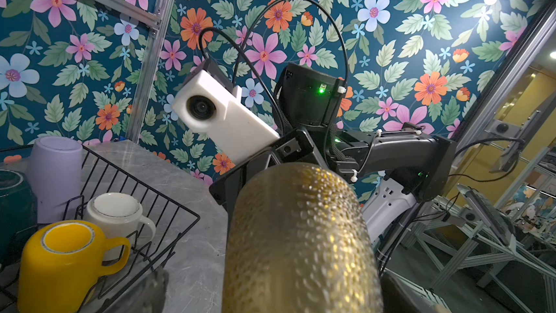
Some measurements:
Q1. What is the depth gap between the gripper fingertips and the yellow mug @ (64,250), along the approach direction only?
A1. 135 mm more.

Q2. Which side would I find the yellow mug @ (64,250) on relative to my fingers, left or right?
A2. Left, no doubt.

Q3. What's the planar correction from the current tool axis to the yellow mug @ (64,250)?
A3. You'd move 254 mm left and 126 mm down.

